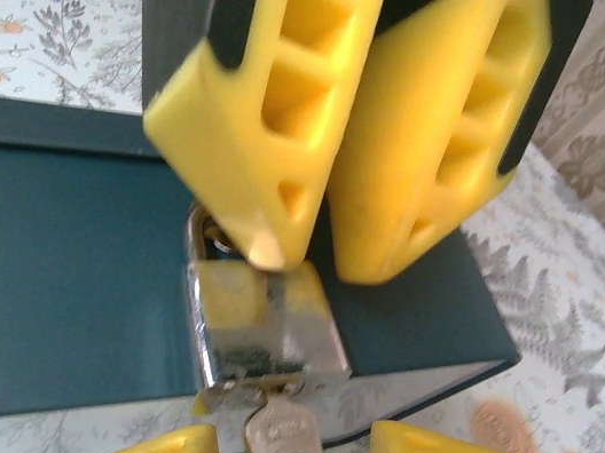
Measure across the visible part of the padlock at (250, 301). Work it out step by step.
Real size ~ 2.8 cm
Edge pixels: (189, 309), (323, 292)
Size in pixels = sqrt((323 - 189)**2 + (309 - 292)**2) = 135 px
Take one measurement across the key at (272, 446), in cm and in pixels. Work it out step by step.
Real size ~ 1.4 cm
Edge pixels: (248, 452), (319, 437)
Size in pixels = sqrt((319 - 248)**2 + (452 - 437)**2) = 73 px
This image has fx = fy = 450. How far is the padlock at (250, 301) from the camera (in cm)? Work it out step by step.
Distance from the camera = focal length * real size / size in pixels = 450 * 2.8 / 135 = 9.3 cm
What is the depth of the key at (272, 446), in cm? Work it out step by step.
Distance from the camera = focal length * real size / size in pixels = 450 * 1.4 / 73 = 8.6 cm
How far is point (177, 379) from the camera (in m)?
0.086
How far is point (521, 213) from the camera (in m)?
0.407
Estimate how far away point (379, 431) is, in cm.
8.6
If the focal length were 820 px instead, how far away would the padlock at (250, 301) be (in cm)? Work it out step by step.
Distance from the camera = focal length * real size / size in pixels = 820 * 2.8 / 135 = 17.0 cm
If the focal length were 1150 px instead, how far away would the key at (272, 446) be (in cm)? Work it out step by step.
Distance from the camera = focal length * real size / size in pixels = 1150 * 1.4 / 73 = 22.1 cm
